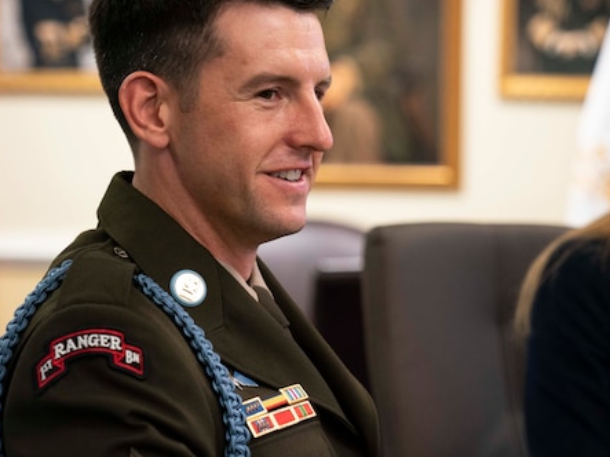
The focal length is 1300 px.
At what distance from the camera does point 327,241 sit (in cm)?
424

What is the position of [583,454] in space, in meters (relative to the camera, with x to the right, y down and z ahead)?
(0.44, 0.36, 2.05)

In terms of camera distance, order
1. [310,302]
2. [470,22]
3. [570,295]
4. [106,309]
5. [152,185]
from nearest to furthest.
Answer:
[106,309] → [152,185] → [570,295] → [310,302] → [470,22]

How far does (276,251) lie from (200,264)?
8.76ft

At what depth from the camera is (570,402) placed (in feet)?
6.83

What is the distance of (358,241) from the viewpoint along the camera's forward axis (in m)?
4.27

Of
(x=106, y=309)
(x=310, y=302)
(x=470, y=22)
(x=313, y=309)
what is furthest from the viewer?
(x=470, y=22)

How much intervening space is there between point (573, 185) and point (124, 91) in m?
3.40

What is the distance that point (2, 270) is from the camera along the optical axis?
218 inches

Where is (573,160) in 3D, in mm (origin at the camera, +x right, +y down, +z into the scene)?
(1048, -266, 5037)

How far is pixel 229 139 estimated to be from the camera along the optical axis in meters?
1.34

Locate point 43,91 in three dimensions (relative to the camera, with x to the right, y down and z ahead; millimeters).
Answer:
(-1109, -582, 5545)

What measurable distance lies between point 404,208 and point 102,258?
4177 millimetres

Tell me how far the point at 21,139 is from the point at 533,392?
3.84m

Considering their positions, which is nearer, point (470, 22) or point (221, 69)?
point (221, 69)

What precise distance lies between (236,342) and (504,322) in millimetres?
1203

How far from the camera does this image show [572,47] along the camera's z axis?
5.18 meters

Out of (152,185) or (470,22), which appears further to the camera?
(470,22)

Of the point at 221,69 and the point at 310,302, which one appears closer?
the point at 221,69

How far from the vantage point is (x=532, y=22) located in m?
5.20

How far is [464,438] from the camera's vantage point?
2.39 meters

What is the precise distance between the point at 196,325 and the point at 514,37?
4129 mm

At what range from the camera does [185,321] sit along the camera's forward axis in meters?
1.27
